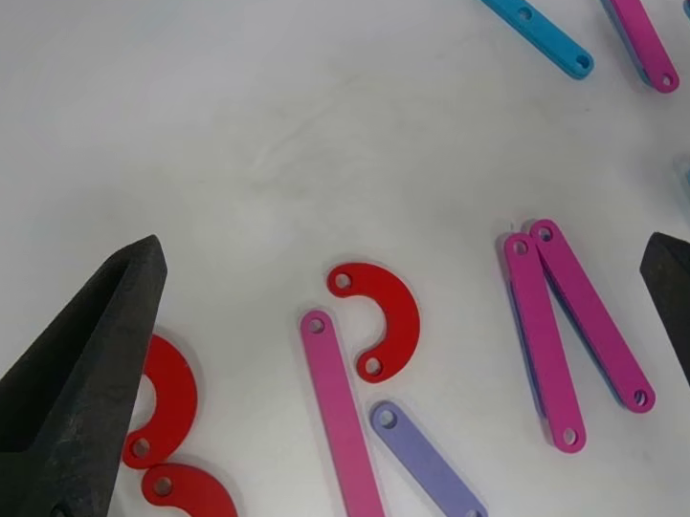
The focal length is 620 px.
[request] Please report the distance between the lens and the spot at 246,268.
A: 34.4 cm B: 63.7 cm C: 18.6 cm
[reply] A
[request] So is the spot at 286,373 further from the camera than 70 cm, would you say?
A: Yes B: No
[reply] B
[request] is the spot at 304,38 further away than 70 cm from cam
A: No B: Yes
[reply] A
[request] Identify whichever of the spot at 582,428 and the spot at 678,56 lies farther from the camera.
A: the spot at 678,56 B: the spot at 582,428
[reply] A
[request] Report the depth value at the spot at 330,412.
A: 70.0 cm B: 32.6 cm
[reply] B
